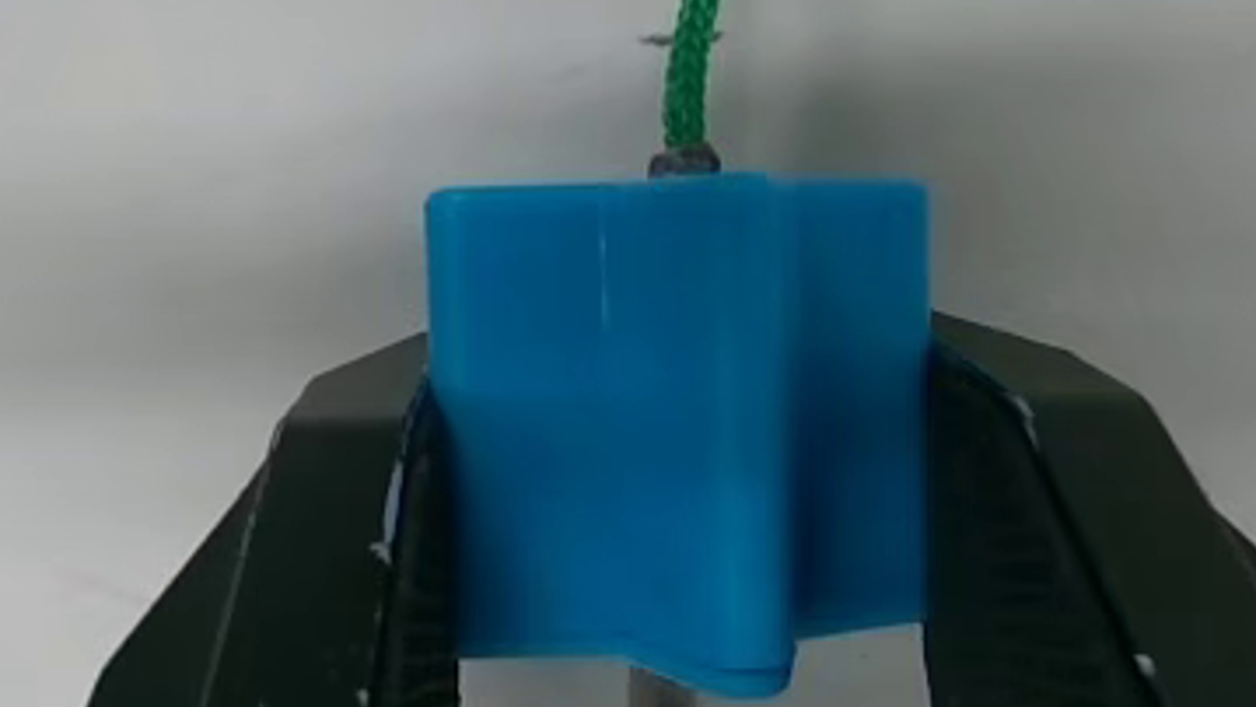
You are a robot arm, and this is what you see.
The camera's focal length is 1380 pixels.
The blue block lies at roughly 7.9 cm from the camera.
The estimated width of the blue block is 2.9 cm.
